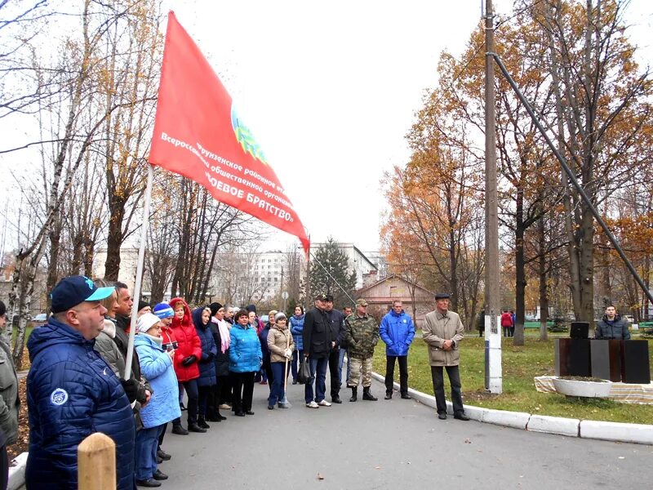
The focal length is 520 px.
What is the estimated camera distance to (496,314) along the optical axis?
10281 millimetres

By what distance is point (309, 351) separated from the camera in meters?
10.1

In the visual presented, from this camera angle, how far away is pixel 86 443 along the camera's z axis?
68.8 inches

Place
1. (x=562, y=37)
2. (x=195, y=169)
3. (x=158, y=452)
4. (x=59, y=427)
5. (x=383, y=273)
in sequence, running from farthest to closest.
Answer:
(x=383, y=273) → (x=562, y=37) → (x=158, y=452) → (x=195, y=169) → (x=59, y=427)

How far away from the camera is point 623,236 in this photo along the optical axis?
1825cm

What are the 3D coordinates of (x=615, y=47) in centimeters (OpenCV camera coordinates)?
(917, -626, 1658)

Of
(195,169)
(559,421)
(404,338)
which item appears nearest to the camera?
(195,169)

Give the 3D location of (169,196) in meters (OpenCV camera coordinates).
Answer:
(-5.82, -1.80, 19.34)

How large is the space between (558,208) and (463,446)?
58.8ft

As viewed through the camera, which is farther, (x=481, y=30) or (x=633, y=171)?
(x=481, y=30)

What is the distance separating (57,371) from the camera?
2.63 metres

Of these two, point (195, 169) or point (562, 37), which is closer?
point (195, 169)

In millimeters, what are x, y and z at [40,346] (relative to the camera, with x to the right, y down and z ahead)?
(-1515, 538, 2764)

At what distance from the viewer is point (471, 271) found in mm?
42938

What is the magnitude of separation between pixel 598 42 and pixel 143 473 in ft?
56.2

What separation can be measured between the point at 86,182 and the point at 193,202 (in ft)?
16.3

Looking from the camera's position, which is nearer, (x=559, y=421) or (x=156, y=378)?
(x=156, y=378)

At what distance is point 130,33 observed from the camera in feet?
54.3

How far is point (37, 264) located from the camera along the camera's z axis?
13672 mm

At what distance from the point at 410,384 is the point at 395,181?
22001 millimetres

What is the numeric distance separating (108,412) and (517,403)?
7.85 metres

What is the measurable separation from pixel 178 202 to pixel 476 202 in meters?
14.5

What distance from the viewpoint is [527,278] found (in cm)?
3356
